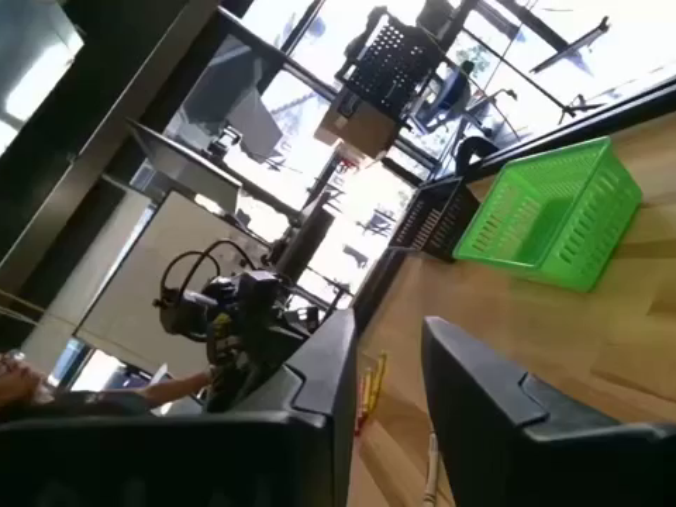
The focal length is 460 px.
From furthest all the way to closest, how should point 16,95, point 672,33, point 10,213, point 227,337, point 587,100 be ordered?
point 10,213 > point 16,95 > point 587,100 > point 672,33 > point 227,337

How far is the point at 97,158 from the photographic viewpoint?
3.072 metres

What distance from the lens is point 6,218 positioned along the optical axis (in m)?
2.979

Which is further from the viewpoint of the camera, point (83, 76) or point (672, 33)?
point (83, 76)

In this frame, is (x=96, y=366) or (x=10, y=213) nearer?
(x=10, y=213)

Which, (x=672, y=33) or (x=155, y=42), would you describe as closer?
(x=672, y=33)

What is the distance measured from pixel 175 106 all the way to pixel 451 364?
353.6 cm

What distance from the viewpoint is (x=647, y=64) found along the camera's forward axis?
6.578ft

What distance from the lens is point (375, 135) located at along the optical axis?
98.19 inches

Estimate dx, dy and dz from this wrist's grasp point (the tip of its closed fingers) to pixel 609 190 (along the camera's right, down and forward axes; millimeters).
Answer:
(179, -64, 210)

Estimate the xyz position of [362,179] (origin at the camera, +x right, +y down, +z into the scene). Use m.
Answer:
(0.190, -0.561, 3.472)

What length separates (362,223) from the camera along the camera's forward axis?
3.501 m

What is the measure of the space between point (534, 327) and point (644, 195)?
0.435 feet

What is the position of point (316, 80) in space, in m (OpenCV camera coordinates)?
(-0.157, -1.264, 3.356)

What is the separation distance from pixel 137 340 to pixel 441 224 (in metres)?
2.968

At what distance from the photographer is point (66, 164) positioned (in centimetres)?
302.8

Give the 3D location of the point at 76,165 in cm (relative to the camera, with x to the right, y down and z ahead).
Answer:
(-170.9, -57.6, 304.6)

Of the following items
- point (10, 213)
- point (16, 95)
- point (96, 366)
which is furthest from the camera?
point (96, 366)

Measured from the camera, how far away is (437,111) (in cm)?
340.5

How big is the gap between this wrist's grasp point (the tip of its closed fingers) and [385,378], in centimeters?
49.8

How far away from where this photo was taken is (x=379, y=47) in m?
2.240

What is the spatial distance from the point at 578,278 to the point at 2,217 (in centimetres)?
352.5

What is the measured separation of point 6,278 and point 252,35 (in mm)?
2318

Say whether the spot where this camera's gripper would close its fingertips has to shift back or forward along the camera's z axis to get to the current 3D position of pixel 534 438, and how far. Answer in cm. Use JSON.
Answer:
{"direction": "back", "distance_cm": 5.3}

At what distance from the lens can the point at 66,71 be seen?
297.3 centimetres

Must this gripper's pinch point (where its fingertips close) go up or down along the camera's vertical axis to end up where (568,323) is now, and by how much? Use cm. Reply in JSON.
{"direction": "down", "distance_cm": 3.4}

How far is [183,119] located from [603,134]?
127.75 inches
